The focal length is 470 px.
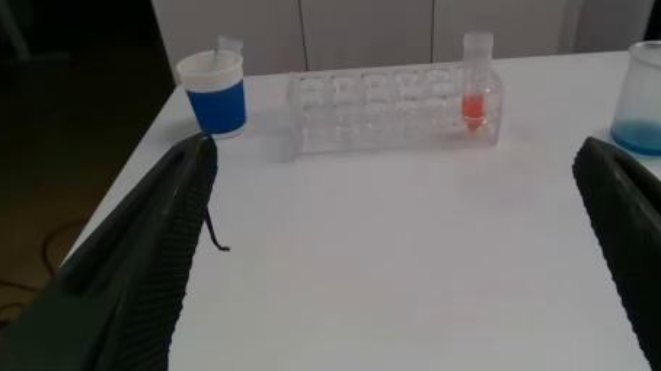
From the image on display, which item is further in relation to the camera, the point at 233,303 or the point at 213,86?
the point at 213,86

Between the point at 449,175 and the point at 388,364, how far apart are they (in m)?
0.228

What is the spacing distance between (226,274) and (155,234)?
33.4 cm

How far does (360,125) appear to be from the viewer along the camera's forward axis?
52.7cm

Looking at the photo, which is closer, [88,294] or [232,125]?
[88,294]

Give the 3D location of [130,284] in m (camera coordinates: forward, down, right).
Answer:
(0.078, 0.016, -0.032)

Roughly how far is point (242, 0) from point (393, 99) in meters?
0.980

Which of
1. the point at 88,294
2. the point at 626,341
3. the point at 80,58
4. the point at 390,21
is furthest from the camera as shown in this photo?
the point at 80,58

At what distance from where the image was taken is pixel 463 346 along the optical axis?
0.333m

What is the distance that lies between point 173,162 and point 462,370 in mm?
279

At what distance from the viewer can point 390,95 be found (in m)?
0.511

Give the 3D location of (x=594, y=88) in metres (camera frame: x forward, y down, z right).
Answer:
(0.617, -0.133, 0.360)

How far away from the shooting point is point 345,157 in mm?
534

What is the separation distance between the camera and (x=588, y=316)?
0.342 meters

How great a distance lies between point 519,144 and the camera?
52.6 cm

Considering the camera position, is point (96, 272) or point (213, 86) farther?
point (213, 86)

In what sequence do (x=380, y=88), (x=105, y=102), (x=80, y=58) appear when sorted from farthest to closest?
(x=80, y=58)
(x=105, y=102)
(x=380, y=88)

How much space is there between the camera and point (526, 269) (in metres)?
0.382

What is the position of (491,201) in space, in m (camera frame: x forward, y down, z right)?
(0.452, 0.015, 0.157)

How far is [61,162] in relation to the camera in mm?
2089

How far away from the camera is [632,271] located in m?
0.092

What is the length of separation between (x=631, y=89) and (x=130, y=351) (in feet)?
1.761

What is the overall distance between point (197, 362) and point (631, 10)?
1.420m
